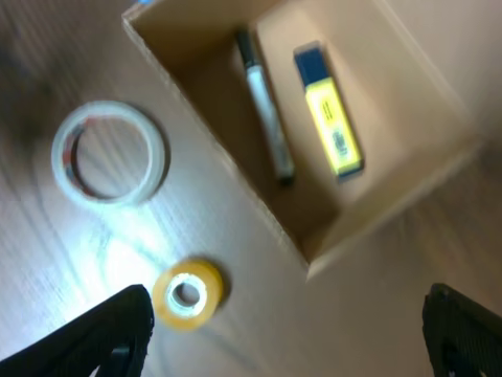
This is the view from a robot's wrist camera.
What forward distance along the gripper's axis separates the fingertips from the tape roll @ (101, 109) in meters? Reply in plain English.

Around 0.221 meters to go.

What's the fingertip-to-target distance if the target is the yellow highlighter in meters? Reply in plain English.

About 0.217 meters from the yellow highlighter.

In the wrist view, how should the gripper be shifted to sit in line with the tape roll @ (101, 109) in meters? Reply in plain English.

I'd say 0.161 meters to the left and 0.011 meters up.

